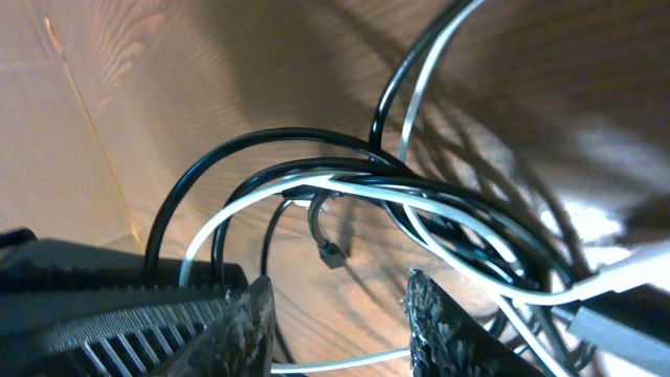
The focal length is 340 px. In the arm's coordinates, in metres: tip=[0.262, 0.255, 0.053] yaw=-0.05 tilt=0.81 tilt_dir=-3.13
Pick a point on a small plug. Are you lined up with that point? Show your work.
Small plug: at (331, 254)
Spot straight below the gripper: (426, 242)
Error right in the image ≈ -0.065 m
Error up in the image ≈ -0.049 m
Image right, in the arm's axes = (cos(yaw), sin(yaw)) = (cos(-0.05), sin(-0.05)) = (0.999, -0.050)
Image up, in the arm's axes = (-sin(yaw), cos(yaw)) = (0.050, 0.999)
Move = error right × image right + error up × image up = -0.065 × (0.999, -0.050) + (-0.049) × (0.050, 0.999) = (-0.067, -0.046) m
New position = tip + move = (0.262, 0.255) + (-0.067, -0.046) = (0.195, 0.209) m
Distance to move = √((-0.067)² + (-0.046)²) = 0.081 m
Lined up (within 0.02 m)? 0.081 ≥ 0.02, so no
